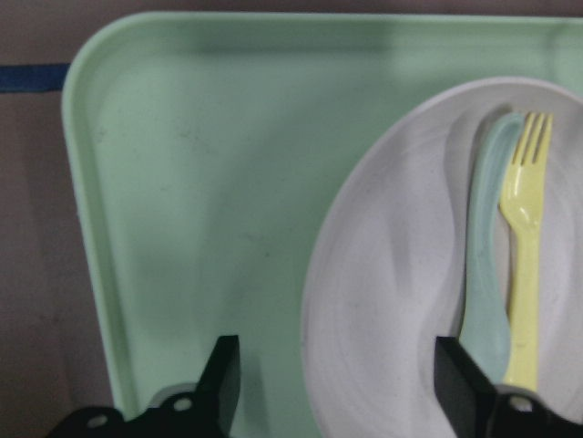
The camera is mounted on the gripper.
- What is the distance between the camera and the spot at <230, 353>?
- 13.3 cm
- Checking: how far is the spot at <8, 94> from the spot at <433, 115>?
- 16.5 cm
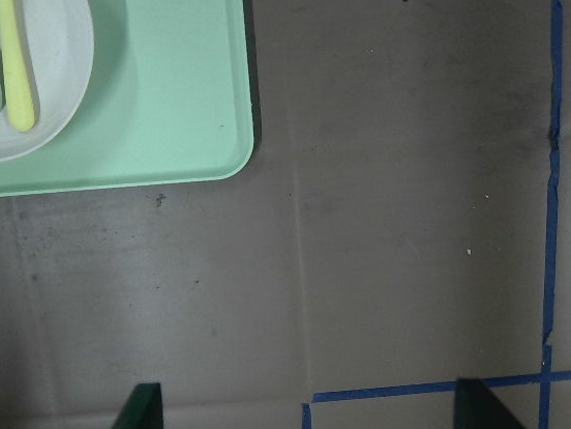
- What is the distance between the camera and the spot at <357, 338>?
- 46.4 cm
- Checking: how far is the spot at <505, 266> from the spot at <357, 338>?
- 15.4 cm
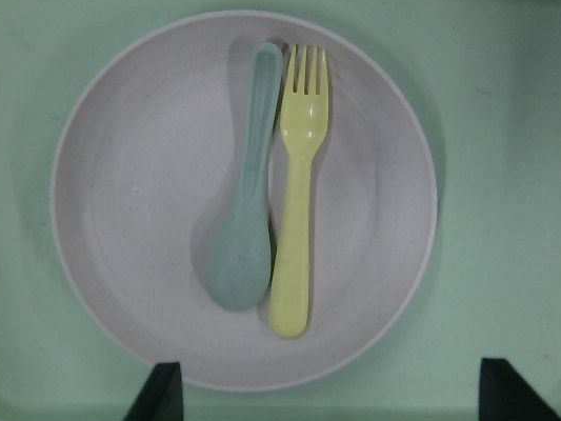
- What is the distance between the camera and the spot at <542, 54>?
- 26.2 cm
- Checking: how far is the spot at <302, 62> from the spot at <542, 54>?
- 13.3 cm
